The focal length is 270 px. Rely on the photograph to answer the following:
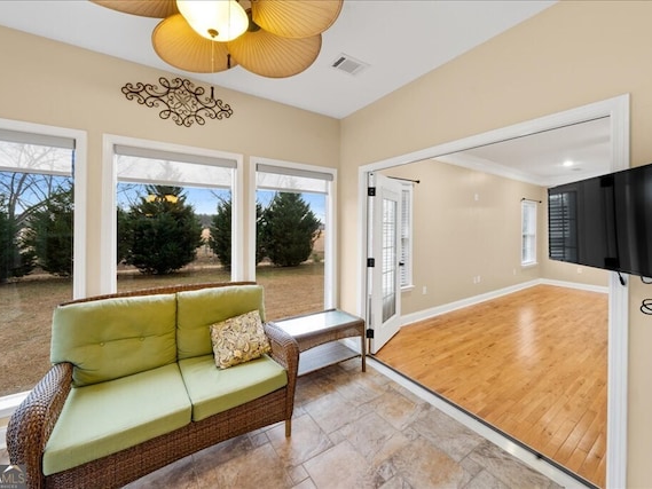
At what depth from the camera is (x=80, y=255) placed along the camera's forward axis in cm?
201

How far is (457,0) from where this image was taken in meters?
1.65

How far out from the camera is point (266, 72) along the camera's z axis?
130 cm

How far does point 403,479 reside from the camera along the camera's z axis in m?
1.59

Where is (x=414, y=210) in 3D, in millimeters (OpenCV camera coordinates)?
(1322, -518, 4100)

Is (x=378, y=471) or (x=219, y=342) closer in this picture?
(x=378, y=471)

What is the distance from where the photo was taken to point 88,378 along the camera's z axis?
1.66 meters

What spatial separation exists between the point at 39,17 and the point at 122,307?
198 cm

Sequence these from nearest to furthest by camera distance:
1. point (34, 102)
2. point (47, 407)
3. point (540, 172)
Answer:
point (47, 407) → point (34, 102) → point (540, 172)

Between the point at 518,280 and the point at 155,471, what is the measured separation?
23.1 feet

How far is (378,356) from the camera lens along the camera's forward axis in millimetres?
3074

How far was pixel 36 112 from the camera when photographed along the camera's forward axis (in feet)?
6.14

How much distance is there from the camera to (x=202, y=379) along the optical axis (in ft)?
5.72

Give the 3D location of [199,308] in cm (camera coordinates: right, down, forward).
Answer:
(-98, 50, 208)

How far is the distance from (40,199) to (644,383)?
3.90 meters

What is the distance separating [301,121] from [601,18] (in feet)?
7.80

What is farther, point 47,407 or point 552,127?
point 552,127

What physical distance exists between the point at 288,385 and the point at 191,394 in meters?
0.61

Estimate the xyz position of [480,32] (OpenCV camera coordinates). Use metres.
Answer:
(1.07, -1.47, 1.90)

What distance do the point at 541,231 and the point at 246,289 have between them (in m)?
7.56

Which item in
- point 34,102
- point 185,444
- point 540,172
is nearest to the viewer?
point 185,444

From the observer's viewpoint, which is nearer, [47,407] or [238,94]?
[47,407]

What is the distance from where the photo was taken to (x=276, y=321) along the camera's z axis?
115 inches
